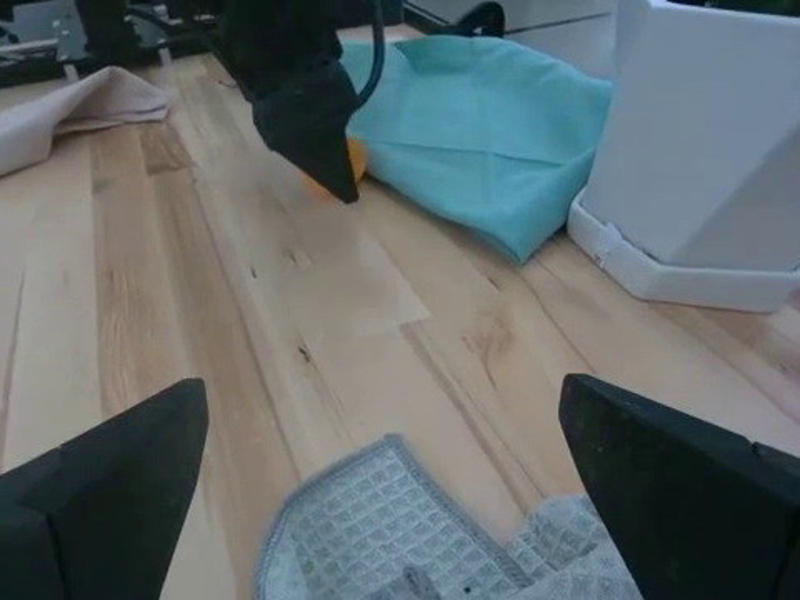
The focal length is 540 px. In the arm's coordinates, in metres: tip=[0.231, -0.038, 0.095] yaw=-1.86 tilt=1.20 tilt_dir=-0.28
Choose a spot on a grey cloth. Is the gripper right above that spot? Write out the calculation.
Grey cloth: at (374, 539)
Where the gripper would land: (373, 588)
Gap right in the picture ≈ 0.001 m
Gap up in the picture ≈ 0.018 m
Picture right, in the arm's axes = (cos(yaw), sin(yaw)) = (cos(-1.86), sin(-1.86)) = (-0.285, -0.958)
Picture up, in the arm's axes = (-sin(yaw), cos(yaw)) = (0.958, -0.285)
Move = gap right × picture right + gap up × picture up = 0.001 × (-0.285, -0.958) + 0.018 × (0.958, -0.285) = (0.017, -0.006) m
Target = tip + move = (0.231, -0.038) + (0.017, -0.006) = (0.248, -0.044) m
Distance to move = √(0.017² + (-0.006)²) = 0.018 m
Lined up (within 0.02 m)? 0.018 < 0.02, so yes
